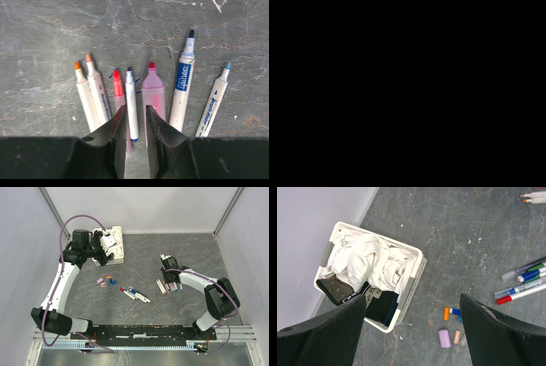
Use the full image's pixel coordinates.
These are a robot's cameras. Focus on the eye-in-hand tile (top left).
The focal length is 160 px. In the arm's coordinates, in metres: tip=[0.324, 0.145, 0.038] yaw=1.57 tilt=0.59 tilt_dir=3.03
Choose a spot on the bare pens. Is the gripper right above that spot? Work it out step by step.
Bare pens: pixel (152, 93)
Spot straight below the gripper: (135, 99)
Error right in the picture ≈ 0.017 m
Error up in the picture ≈ 0.009 m
Picture right, in the arm's axes = (cos(yaw), sin(yaw)) = (cos(1.57), sin(1.57)) = (0.001, 1.000)
Picture up, in the arm's axes = (-sin(yaw), cos(yaw)) = (-1.000, 0.001)
Move = error right * picture right + error up * picture up = 0.017 * (0.001, 1.000) + 0.009 * (-1.000, 0.001) = (-0.009, 0.017) m
New position = tip + move = (0.324, 0.145) + (-0.009, 0.017) = (0.315, 0.162) m
Distance to move = sqrt((-0.009)^2 + 0.017^2) = 0.019 m
Lined up (within 0.02 m)? 0.019 < 0.02, so yes
